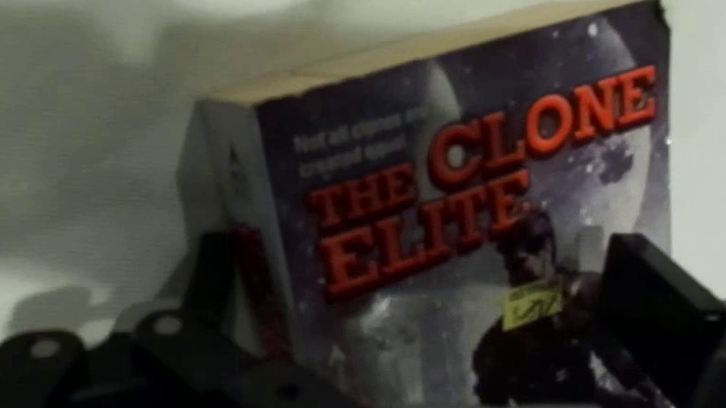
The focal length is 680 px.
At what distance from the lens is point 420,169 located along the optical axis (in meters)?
0.14

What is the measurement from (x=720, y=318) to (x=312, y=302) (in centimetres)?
7.4

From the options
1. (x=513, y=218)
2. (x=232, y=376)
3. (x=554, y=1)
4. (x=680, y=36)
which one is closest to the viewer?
(x=232, y=376)

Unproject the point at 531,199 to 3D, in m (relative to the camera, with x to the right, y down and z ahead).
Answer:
(0.036, -0.001, 0.152)

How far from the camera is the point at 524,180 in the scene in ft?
0.49

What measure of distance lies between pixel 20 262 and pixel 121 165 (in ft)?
0.09

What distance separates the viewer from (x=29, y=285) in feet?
0.42

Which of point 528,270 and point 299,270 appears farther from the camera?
point 528,270

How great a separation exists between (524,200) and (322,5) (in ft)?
0.20

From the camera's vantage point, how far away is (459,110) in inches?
5.46

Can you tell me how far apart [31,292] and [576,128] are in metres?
0.12

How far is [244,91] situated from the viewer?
0.14 meters

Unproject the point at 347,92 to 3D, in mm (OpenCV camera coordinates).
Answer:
(-3, -21, 127)

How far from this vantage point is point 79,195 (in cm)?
13.1

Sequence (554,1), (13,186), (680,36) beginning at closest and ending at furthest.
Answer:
(13,186), (554,1), (680,36)

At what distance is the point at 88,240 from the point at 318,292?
0.05 m

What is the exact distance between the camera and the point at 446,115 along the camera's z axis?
137 millimetres

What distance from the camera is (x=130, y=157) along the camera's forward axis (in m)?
0.14

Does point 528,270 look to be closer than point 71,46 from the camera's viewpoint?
No

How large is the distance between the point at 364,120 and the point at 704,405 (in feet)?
0.23

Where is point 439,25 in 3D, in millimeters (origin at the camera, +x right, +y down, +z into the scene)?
(19, -45, 173)

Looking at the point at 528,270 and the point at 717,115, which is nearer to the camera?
the point at 528,270

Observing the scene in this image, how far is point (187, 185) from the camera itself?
0.471 feet
